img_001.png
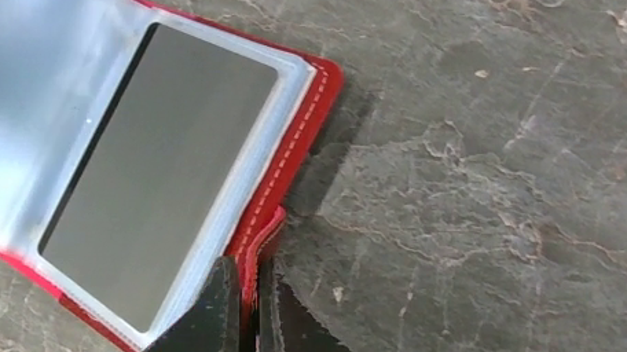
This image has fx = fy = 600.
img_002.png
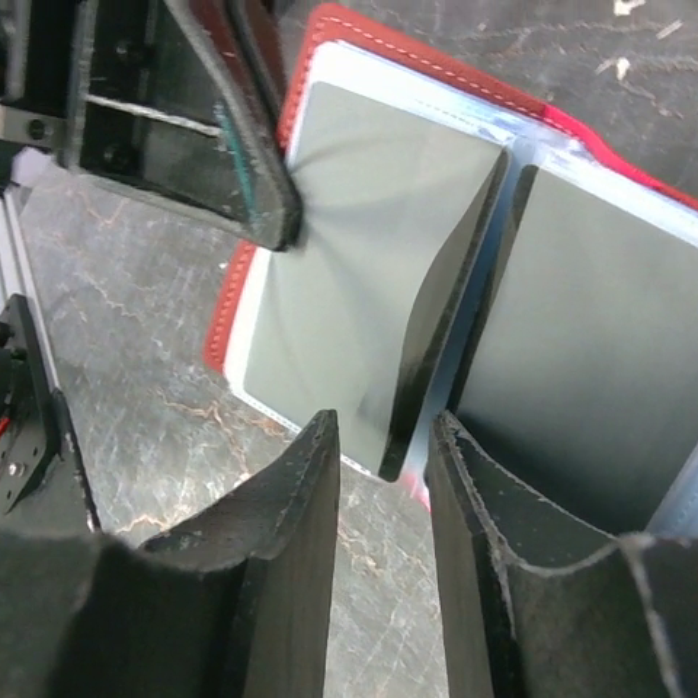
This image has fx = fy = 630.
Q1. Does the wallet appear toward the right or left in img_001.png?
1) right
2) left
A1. 2

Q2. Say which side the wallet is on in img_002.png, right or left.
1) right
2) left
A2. 1

